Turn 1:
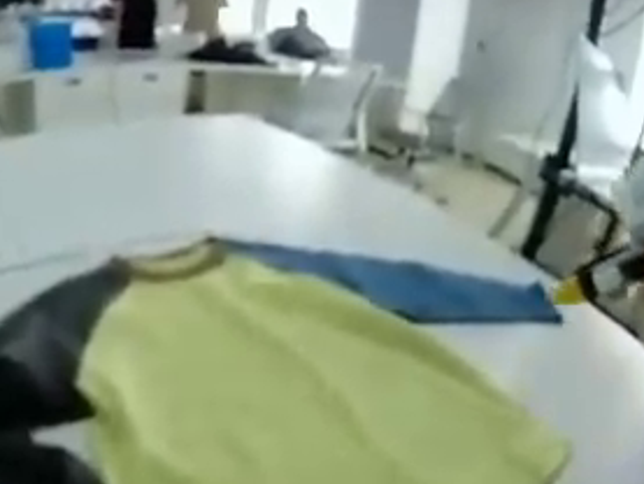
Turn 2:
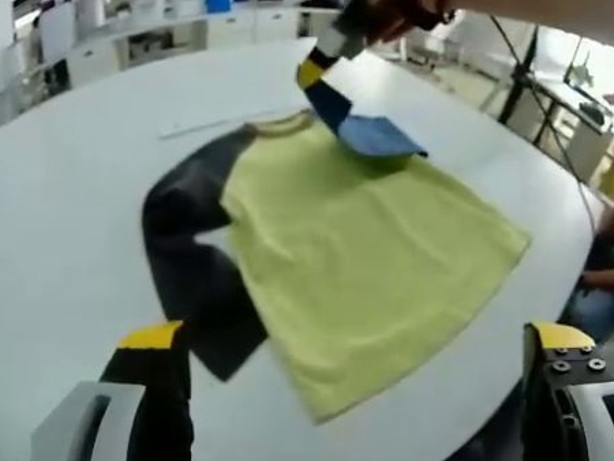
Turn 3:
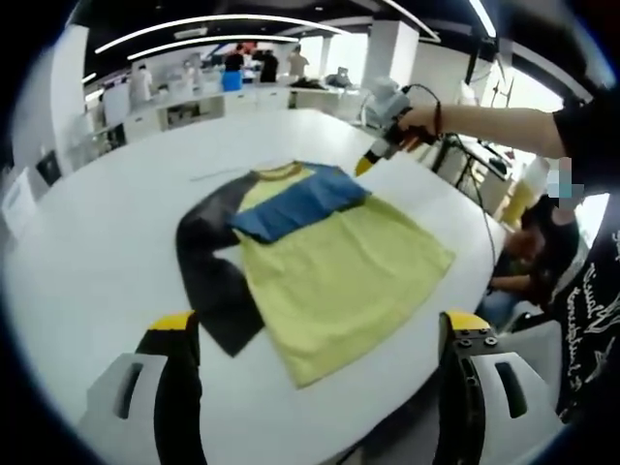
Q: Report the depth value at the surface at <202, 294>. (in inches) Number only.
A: 9
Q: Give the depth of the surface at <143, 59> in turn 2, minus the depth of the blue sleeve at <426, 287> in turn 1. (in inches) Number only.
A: 96
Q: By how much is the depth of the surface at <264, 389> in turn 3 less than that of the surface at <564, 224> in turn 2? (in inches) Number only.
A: 7
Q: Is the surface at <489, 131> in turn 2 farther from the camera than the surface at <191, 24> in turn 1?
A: Nope
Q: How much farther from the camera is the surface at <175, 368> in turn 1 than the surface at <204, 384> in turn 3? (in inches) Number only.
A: 8
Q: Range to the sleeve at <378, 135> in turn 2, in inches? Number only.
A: 18
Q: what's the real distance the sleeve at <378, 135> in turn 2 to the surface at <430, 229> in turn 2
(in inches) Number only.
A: 8
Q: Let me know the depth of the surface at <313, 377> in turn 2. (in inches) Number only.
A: 8
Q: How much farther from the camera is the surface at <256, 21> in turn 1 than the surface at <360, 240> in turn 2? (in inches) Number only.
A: 208
